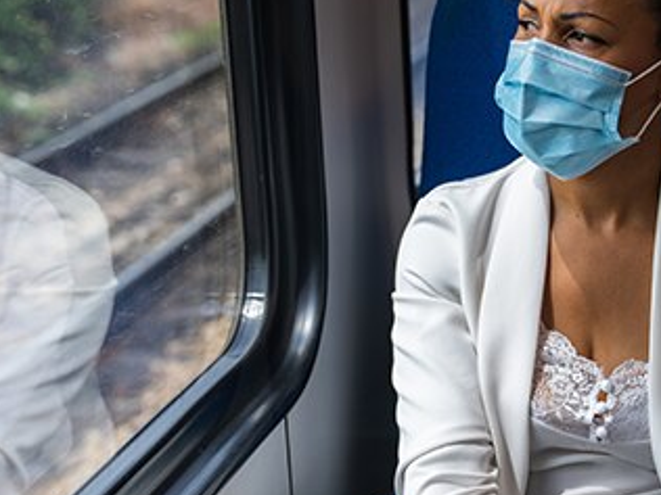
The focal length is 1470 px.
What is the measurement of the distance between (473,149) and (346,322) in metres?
0.38

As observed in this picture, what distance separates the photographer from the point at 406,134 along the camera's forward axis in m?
2.43

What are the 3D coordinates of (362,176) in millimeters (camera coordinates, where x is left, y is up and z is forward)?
(-50, 110, 2287)

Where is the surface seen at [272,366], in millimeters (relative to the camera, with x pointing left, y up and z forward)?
(81, -167, 2065)

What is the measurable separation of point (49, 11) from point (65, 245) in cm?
27

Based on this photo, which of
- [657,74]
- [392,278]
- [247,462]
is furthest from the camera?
[392,278]

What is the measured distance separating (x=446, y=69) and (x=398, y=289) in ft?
1.49

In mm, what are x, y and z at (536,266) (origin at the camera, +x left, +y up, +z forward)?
(-223, -20, 1585)

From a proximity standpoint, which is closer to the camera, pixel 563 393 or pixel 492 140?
pixel 563 393

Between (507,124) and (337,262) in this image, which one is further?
(337,262)

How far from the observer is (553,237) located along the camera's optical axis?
5.35ft

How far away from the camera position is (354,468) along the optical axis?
2.32 metres

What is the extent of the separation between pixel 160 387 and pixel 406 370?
40 centimetres

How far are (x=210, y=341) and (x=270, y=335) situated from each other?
0.09m

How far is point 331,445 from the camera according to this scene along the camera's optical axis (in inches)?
87.7

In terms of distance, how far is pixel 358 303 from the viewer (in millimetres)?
2280

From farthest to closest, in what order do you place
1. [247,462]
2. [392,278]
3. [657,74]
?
[392,278] > [247,462] > [657,74]

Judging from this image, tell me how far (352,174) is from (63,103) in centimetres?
61

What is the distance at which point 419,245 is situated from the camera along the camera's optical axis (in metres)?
1.64

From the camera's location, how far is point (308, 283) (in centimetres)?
211

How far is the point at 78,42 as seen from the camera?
1779 mm

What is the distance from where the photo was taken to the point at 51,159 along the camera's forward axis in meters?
1.73
